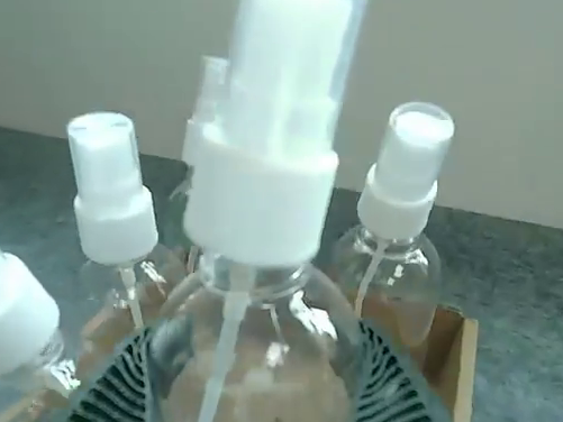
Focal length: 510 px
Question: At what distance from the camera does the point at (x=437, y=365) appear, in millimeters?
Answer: about 236 millimeters

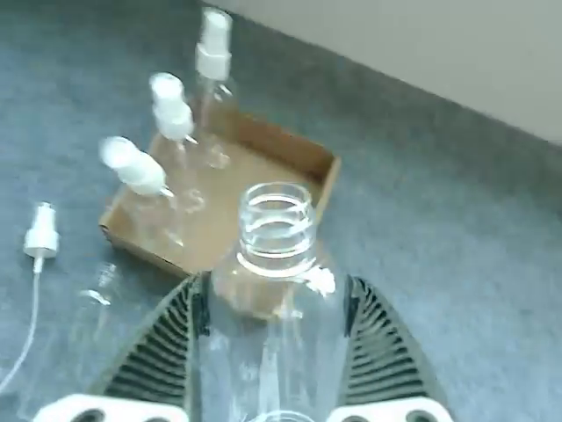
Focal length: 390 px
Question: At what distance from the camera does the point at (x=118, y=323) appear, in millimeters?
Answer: about 309 millimeters

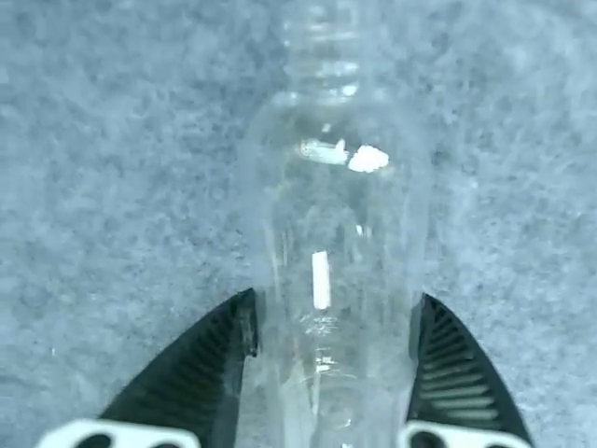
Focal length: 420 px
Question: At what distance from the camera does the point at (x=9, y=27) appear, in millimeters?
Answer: about 100 millimeters

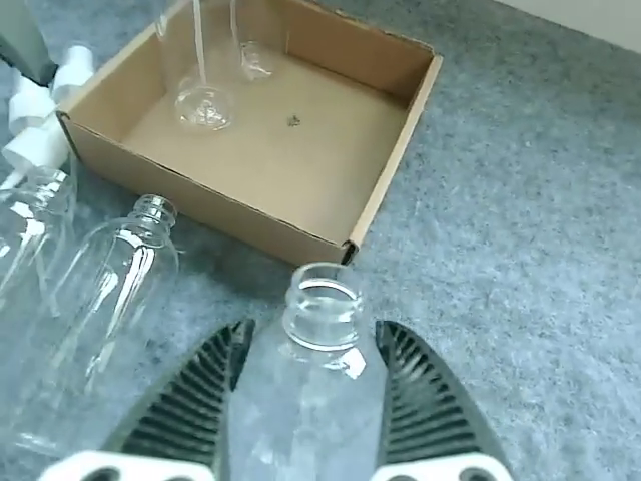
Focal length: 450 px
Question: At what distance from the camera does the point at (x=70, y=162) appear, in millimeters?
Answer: about 238 millimeters

